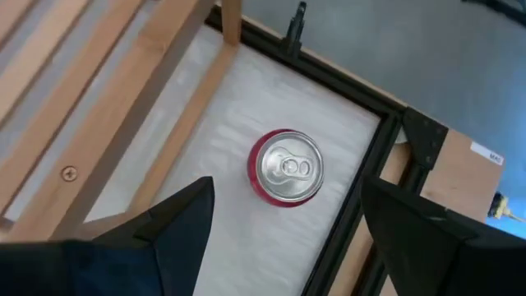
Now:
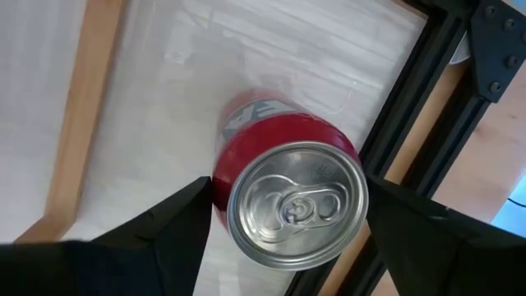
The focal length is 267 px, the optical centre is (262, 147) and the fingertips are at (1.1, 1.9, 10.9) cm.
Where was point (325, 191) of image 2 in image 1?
[303, 159]
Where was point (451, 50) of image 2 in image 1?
[395, 135]
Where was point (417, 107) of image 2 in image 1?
[379, 167]
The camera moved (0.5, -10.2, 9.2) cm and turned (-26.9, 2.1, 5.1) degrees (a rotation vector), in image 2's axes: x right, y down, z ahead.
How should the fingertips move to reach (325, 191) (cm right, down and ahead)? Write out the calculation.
Match in image 1: (303, 159)
Lens distortion: small
Without the rotation = (303, 159) rotated by (26.9, -2.1, -5.1) degrees = (291, 23)
Shift in y = 23 - 191 = -168 px
Pixels from centre = 23 - 147 = -124 px
Depth = (focal length × move down - pixels from centre × move ahead) / shift = (267 × (-10.2) - (-124) × 9.2) / (-168) = (-2723.4 - (-1140.8)) / (-168) = -1582.6 / (-168) = 9.4 cm
Right of the camera = (x - centre x) × depth / focal length = (325 - 262) × 9.4 / 267 = 2.2 cm
Down from the camera = (y - centre y) × depth / focal length = (191 - 147) × 9.4 / 267 = 1.5 cm
From the fingertips = (right, down, depth) - fingertips = (2.2, 1.5, 9.4) - (1.1, 1.9, 10.9) = (1.1, -0.4, -1.5) cm
Between the fingers? yes
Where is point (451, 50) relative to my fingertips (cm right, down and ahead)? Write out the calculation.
Match in image 1: (395, 135)
Lens distortion: small
Without the rotation = (395, 135) rotated by (26.9, -2.1, -5.1) degrees = (395, -16)
Shift in y = -16 - 50 = -66 px
Pixels from centre = -16 - 147 = -163 px
Depth = (focal length × move down - pixels from centre × move ahead) / shift = (267 × (-10.2) - (-163) × 9.2) / (-66) = (-2723.4 - (-1499.6)) / (-66) = -1223.8 / (-66) = 18.5 cm
Right of the camera ≈ 13.3 cm
Down from the camera ≈ -6.8 cm
From the fingertips = (right, down, depth) - fingertips = (13.3, -6.8, 18.5) - (1.1, 1.9, 10.9) = (12.2, -8.7, 7.6) cm
Between the fingers? no
